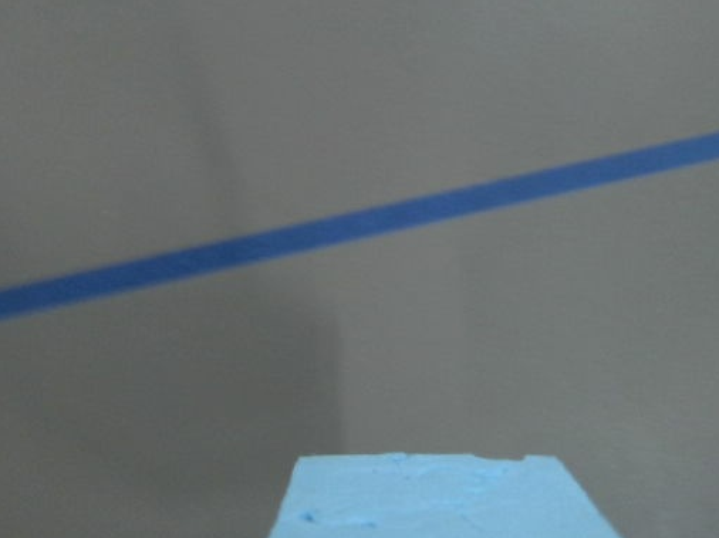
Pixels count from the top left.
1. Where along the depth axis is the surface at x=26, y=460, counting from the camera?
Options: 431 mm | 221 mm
221 mm
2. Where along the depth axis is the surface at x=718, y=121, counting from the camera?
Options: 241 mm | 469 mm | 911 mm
241 mm
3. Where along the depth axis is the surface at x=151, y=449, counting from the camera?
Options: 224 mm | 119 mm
224 mm
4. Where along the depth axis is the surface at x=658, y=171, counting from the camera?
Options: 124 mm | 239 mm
239 mm
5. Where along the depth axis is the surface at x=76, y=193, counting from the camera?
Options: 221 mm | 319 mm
221 mm
